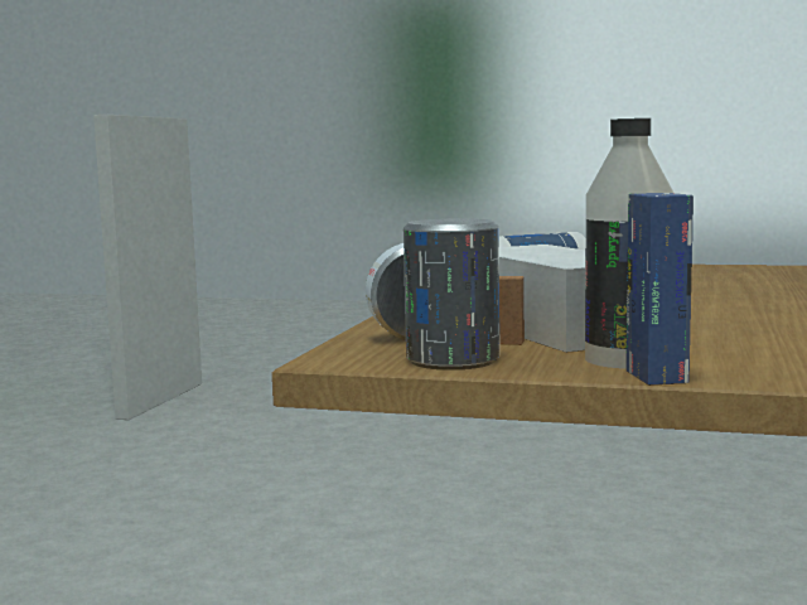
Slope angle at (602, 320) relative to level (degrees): 90
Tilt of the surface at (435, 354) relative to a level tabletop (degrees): 90
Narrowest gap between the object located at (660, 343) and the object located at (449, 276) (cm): 9.8
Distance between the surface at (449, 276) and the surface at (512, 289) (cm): 11.2
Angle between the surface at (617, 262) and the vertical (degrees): 0
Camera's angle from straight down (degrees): 81
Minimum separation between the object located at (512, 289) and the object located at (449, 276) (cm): 3.4
